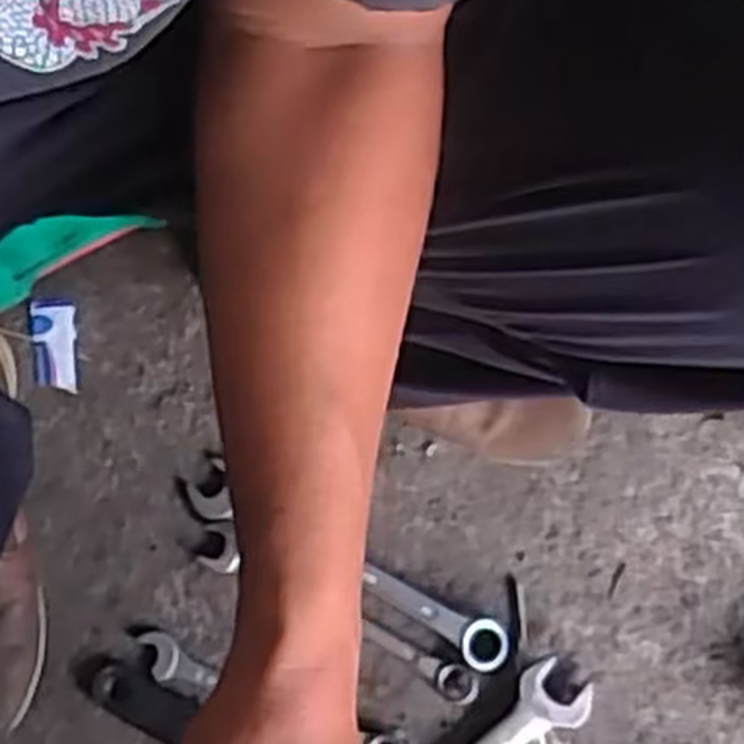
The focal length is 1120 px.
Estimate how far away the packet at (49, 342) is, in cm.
84.2
